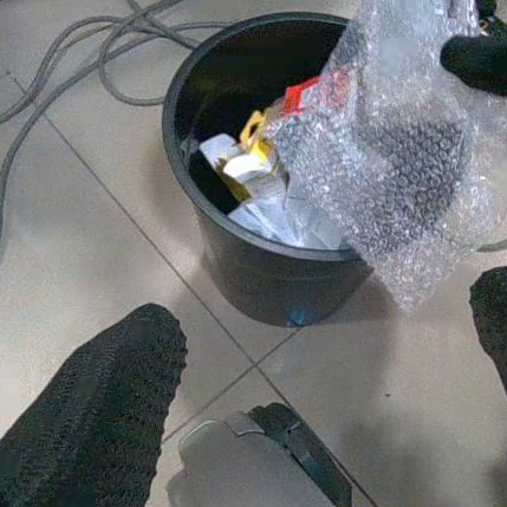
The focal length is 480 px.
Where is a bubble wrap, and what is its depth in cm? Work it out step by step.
Location: (417, 160)
Opposite edges: (336, 49), (501, 218)
Size in pixels = √((501 − 336)² + (218 − 49)²) = 236 px
Physical size ≈ 18.1 cm
Distance = focal length × physical size / size in pixels = 480 × 18.1 / 236 = 36.8 cm
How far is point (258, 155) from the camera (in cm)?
48.8
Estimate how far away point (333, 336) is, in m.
0.625
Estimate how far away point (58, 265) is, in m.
0.620
